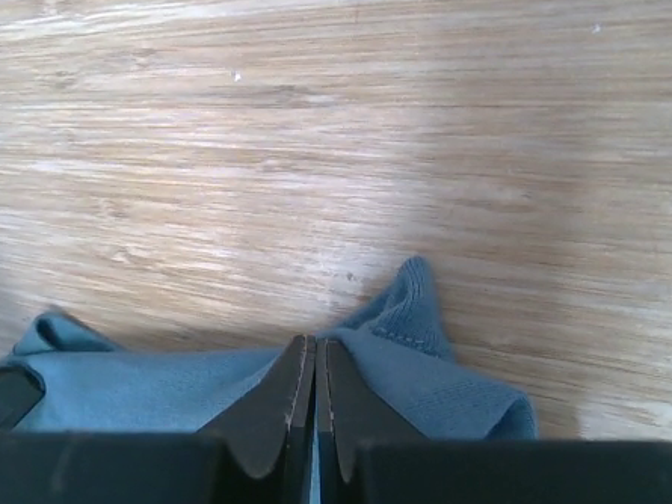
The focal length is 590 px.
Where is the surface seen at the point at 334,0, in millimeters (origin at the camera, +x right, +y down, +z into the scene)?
(0, -58, 139)

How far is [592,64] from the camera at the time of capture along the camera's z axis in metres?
0.118

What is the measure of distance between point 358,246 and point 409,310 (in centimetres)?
2.2

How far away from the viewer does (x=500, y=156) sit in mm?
131

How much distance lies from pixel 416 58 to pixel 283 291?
0.236ft

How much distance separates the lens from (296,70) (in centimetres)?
14.8

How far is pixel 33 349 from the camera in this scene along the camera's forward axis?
22.0 cm

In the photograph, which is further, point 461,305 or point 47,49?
point 47,49

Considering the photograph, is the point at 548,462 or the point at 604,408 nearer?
the point at 548,462

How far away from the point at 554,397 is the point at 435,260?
4.3 centimetres

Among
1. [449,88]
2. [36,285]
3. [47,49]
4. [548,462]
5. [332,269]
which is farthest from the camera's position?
[36,285]

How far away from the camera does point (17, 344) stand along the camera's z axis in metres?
0.227

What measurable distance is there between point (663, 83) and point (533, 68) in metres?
0.024

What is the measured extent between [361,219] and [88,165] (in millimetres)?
97

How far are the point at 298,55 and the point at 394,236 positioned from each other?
0.165 feet

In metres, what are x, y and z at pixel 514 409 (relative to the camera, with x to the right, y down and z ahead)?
(0.042, 0.037, 0.137)

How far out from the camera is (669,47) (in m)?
0.112

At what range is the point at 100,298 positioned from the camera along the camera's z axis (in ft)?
0.672

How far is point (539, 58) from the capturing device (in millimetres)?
122

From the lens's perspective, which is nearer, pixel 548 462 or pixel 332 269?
pixel 548 462

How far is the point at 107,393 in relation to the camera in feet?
0.636

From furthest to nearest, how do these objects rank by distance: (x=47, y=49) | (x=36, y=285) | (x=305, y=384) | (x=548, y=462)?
(x=36, y=285)
(x=47, y=49)
(x=305, y=384)
(x=548, y=462)

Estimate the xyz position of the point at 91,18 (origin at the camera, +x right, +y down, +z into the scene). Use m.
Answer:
(-0.071, -0.068, 0.173)
